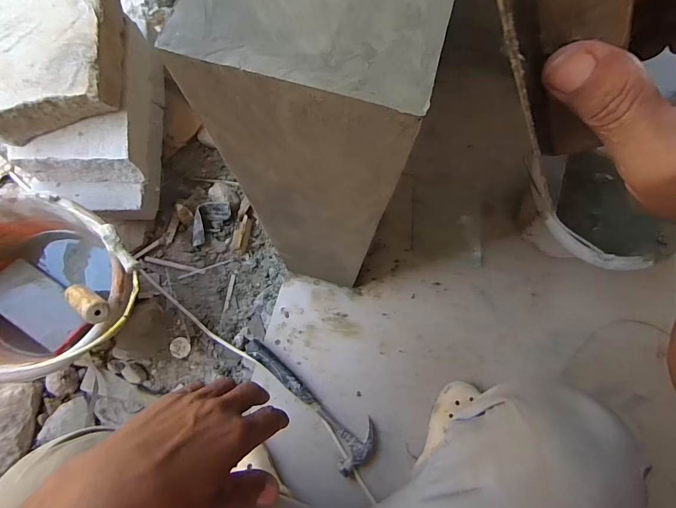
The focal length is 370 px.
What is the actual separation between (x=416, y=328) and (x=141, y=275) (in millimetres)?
552

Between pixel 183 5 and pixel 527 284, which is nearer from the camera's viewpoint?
pixel 183 5

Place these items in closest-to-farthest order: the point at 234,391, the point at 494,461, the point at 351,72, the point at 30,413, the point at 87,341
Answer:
the point at 351,72, the point at 494,461, the point at 234,391, the point at 87,341, the point at 30,413

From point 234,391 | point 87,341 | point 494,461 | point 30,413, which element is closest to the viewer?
point 494,461

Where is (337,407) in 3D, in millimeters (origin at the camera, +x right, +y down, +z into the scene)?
(-1, 271, 653)

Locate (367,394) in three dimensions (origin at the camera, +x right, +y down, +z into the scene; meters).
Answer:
(0.053, 0.252, 0.665)

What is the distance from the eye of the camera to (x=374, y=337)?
0.69 metres

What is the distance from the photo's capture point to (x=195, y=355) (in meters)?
0.73

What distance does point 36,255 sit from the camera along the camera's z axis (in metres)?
0.70

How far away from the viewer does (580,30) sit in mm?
142

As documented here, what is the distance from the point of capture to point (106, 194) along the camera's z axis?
0.69 m

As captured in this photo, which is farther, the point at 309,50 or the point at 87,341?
the point at 87,341

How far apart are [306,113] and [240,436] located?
223 mm

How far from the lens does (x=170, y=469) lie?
8.85 inches

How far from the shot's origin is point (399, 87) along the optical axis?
158mm

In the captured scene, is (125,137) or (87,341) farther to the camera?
(125,137)

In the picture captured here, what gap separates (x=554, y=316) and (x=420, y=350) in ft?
0.86

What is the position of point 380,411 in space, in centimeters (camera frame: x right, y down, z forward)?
(7.5, 27.9, 65.8)

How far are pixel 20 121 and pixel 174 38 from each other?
614 millimetres

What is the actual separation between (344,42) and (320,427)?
637 mm

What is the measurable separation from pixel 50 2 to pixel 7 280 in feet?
1.48

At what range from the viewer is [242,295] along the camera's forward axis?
0.76m

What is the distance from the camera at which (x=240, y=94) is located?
0.592 ft
